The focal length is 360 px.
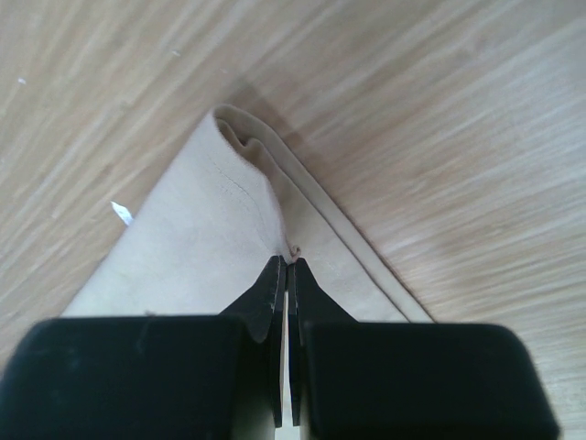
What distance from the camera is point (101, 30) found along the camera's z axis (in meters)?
0.178

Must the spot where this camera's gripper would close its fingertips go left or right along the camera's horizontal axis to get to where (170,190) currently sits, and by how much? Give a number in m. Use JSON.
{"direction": "left", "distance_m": 0.066}

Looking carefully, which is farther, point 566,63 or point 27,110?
point 27,110

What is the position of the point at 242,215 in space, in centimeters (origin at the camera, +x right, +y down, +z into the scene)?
(-2.7, -0.2, 18.7)

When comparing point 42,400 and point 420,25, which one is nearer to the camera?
point 42,400

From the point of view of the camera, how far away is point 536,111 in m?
0.129

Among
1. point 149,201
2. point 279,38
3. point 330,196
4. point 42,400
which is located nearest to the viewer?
point 42,400

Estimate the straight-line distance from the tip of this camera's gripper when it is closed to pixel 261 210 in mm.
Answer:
38

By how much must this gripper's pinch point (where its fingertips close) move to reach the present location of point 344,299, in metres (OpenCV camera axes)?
(0.031, 0.026, 0.049)

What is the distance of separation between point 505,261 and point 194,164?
0.506 ft

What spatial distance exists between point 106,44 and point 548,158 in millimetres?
208

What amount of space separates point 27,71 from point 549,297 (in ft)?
0.981

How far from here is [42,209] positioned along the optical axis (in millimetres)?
261

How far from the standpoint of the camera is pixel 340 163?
165mm

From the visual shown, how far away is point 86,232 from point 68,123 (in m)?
0.080

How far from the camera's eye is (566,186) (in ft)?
0.448

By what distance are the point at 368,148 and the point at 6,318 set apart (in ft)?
1.350

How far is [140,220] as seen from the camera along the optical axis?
0.223m

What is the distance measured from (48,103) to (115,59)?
65mm

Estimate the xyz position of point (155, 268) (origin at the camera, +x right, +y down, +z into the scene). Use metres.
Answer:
(-0.091, 0.032, 0.235)

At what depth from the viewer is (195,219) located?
0.660 feet

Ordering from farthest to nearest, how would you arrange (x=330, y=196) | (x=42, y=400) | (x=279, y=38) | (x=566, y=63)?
1. (x=330, y=196)
2. (x=279, y=38)
3. (x=566, y=63)
4. (x=42, y=400)

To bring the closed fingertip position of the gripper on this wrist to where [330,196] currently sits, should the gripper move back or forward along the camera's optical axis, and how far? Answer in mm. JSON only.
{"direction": "forward", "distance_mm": 25}

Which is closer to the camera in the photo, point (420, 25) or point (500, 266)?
point (420, 25)

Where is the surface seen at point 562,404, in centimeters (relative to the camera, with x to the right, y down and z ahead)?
(13.5, 9.3, 17.9)

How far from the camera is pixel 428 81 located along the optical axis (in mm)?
137

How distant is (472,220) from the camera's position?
0.508 ft
